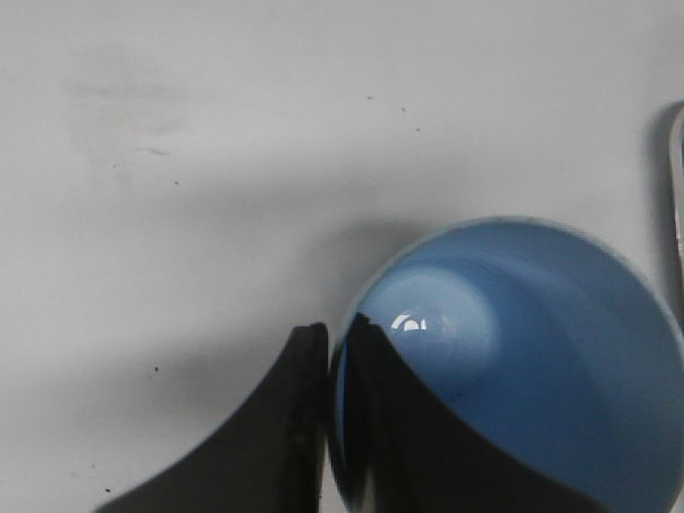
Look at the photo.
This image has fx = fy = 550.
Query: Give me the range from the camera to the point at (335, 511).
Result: The point at (335, 511) has a depth from the camera of 20.3 cm.
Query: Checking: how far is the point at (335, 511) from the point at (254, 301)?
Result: Measured point to point, the point at (335, 511) and the point at (254, 301) are 8.0 cm apart.
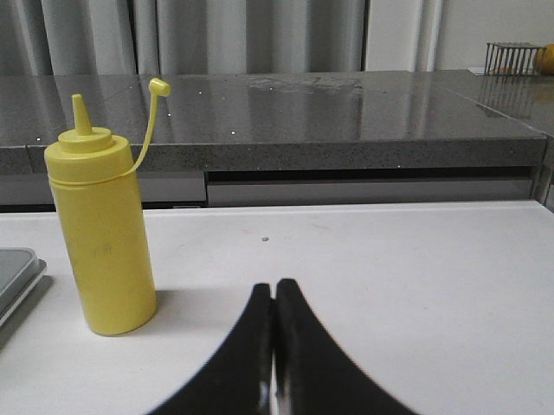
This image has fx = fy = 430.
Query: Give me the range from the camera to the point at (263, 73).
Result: The point at (263, 73) has a depth from the camera of 109.8 cm.
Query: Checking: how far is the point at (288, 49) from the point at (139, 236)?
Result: Measured point to point, the point at (288, 49) and the point at (139, 236) are 90.8 cm apart.
